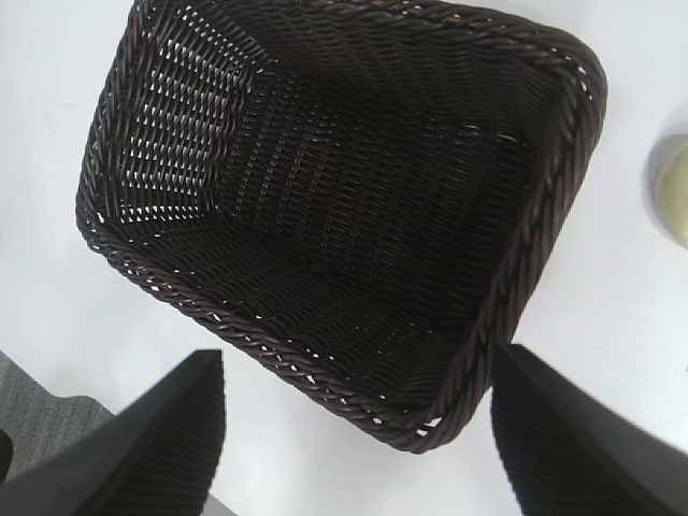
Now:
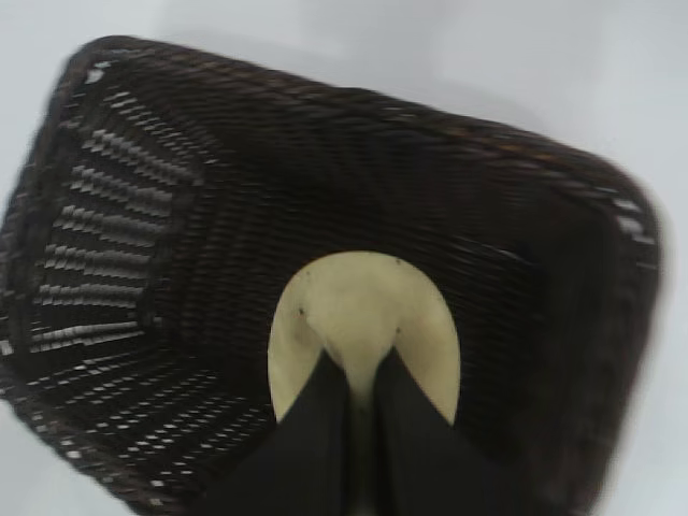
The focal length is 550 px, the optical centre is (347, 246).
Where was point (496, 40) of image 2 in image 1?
out of view
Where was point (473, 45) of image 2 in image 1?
out of view
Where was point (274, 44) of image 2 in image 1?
out of view
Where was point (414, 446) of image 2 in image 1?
on the gripper
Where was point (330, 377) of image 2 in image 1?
on the gripper
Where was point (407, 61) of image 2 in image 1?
out of view
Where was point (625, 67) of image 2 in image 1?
out of view
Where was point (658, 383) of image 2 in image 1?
[632, 246]
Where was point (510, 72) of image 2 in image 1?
out of view
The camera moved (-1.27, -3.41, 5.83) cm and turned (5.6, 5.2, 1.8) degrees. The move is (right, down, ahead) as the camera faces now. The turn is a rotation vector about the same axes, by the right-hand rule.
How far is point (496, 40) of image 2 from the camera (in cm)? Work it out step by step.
Match in image 1: out of view, so can't triangulate
Depth by eye ≈ 30.0 cm
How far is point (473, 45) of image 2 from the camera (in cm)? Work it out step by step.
Match in image 1: out of view, so can't triangulate
Depth by eye ≈ 30.3 cm
